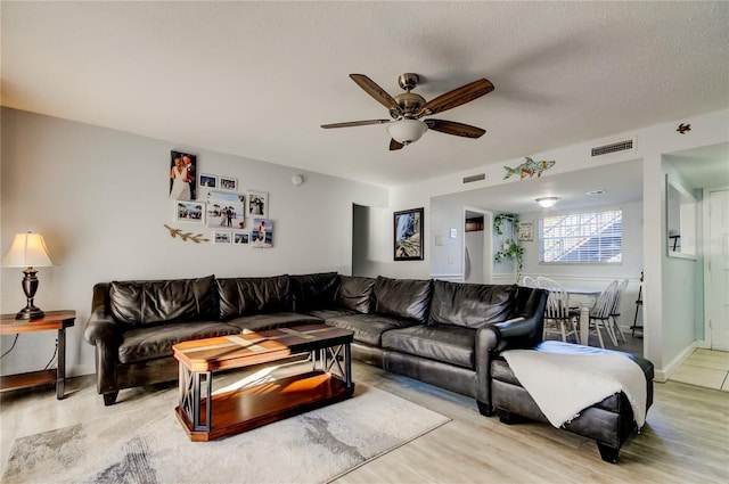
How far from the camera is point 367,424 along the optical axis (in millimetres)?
2350

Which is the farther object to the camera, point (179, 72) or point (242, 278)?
point (242, 278)

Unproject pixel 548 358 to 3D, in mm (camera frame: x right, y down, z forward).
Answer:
(1182, 747, 2240)

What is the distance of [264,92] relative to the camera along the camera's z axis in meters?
2.79

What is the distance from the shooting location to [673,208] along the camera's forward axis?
3955mm

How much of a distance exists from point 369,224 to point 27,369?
4.89 meters

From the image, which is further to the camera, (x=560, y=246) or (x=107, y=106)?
(x=560, y=246)

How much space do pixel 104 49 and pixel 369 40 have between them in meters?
1.69

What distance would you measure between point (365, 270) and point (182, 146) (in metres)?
3.73

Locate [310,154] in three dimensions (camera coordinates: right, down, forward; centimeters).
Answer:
(-68, -111, 439)

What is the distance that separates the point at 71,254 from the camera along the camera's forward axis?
3.34 m

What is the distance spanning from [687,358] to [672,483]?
3269 mm

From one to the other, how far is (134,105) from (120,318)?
1918 millimetres

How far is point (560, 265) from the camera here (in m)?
6.71

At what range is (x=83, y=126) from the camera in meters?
3.44

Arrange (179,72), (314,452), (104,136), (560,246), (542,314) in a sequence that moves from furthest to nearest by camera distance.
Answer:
(560,246), (104,136), (542,314), (179,72), (314,452)

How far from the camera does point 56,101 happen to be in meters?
2.96

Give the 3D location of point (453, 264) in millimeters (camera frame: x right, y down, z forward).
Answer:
(1552, 395, 6051)

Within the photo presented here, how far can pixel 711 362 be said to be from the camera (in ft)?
12.9

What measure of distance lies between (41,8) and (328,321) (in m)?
3.21

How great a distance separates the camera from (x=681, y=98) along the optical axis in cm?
280

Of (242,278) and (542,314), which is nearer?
(542,314)

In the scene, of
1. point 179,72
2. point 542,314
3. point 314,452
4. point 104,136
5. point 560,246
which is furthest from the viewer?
point 560,246
